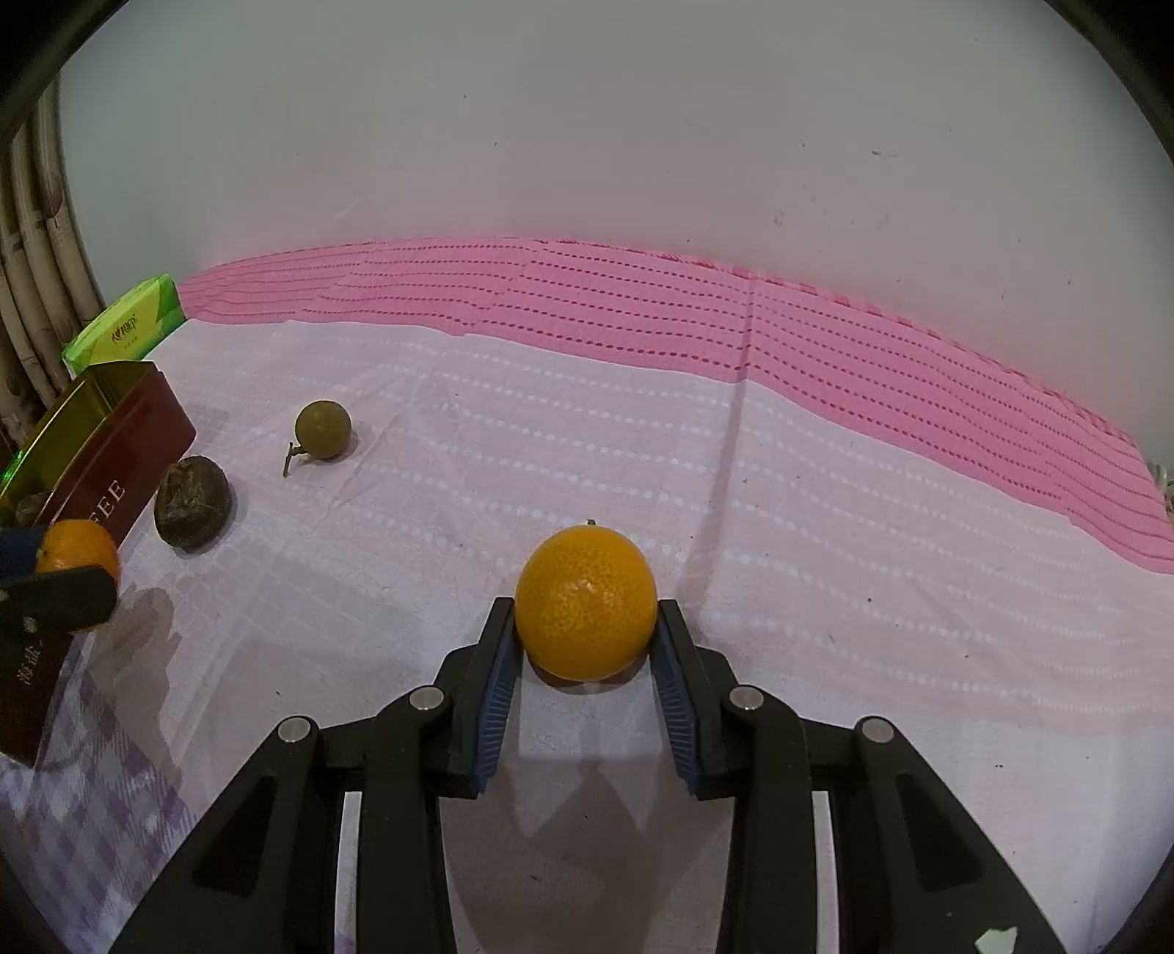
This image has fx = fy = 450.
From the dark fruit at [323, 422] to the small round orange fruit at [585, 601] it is 13.2 centimeters.
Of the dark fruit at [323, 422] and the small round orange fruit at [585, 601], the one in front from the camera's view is the small round orange fruit.
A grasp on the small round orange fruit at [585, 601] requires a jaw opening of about 3.4 centimeters.
